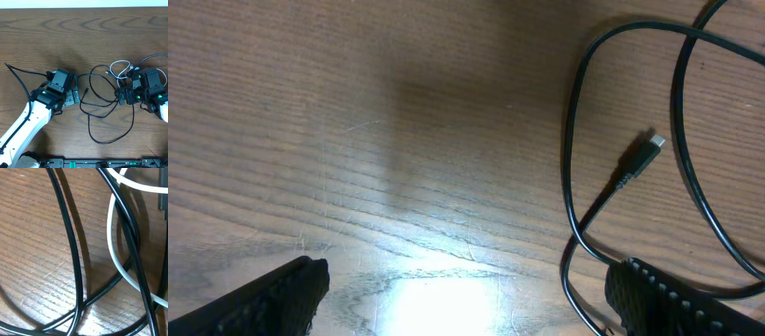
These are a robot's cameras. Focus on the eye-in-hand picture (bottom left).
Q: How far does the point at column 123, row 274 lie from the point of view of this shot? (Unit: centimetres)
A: The distance between the lens and the point at column 123, row 274 is 13.1 centimetres.
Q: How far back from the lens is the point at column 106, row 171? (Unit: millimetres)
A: The camera sees the point at column 106, row 171 at a depth of 135 millimetres.
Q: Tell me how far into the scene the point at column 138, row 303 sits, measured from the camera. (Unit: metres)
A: The z-distance from the camera to the point at column 138, row 303 is 0.132 metres.
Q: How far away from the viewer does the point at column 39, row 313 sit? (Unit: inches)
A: The point at column 39, row 313 is at a depth of 6.1 inches.
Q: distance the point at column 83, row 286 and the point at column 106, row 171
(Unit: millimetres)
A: The point at column 106, row 171 lies at a distance from the point at column 83, row 286 of about 73 millimetres.
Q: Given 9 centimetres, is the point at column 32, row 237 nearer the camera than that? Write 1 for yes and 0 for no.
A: 0
